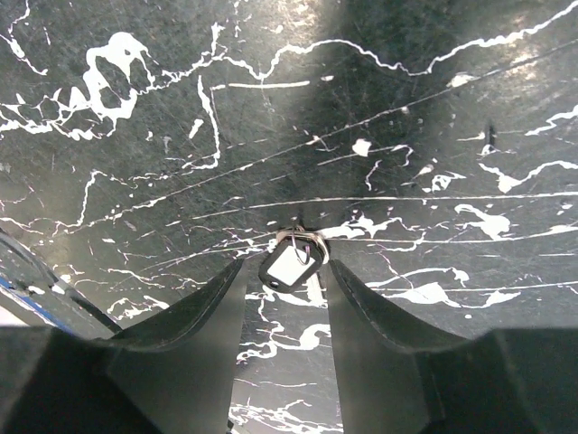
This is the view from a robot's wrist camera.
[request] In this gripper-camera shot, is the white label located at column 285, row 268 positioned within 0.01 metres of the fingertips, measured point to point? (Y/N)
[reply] N
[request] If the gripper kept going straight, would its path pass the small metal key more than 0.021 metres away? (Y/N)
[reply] N
